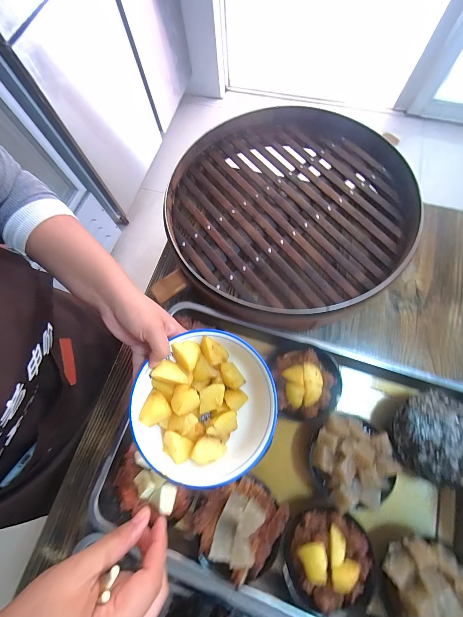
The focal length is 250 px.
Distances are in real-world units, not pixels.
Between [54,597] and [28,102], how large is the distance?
1156 millimetres

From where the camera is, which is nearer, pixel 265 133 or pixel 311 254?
pixel 311 254

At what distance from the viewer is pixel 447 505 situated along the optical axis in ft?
1.273

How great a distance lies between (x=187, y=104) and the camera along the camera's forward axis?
2029mm

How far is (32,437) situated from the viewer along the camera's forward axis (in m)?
0.309

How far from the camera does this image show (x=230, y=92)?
78.11 inches

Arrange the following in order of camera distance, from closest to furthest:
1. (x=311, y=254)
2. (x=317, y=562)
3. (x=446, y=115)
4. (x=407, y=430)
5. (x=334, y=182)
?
(x=317, y=562) < (x=407, y=430) < (x=311, y=254) < (x=334, y=182) < (x=446, y=115)

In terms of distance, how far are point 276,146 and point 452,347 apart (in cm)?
58.0

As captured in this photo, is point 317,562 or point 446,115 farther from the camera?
point 446,115

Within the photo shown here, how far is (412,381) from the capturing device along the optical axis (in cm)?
44.1

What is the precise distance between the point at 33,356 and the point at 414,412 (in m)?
0.524

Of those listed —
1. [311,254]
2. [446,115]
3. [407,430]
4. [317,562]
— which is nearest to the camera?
[317,562]

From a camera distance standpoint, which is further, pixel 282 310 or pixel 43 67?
pixel 43 67

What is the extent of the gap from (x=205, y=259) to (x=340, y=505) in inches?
18.68

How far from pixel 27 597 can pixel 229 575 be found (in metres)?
0.304

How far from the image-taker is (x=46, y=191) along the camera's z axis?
1.007 ft

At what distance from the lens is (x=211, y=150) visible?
2.060 feet

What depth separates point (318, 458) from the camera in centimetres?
39.9

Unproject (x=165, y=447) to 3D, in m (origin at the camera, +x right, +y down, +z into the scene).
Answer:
(-0.073, 0.155, 0.279)

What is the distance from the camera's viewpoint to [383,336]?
0.510 m

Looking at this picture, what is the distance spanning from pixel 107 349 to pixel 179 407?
339 mm

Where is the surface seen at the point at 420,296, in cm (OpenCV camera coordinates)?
(39.6, -2.5, 52.4)

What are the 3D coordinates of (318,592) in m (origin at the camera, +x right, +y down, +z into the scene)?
(0.121, 0.394, 0.347)
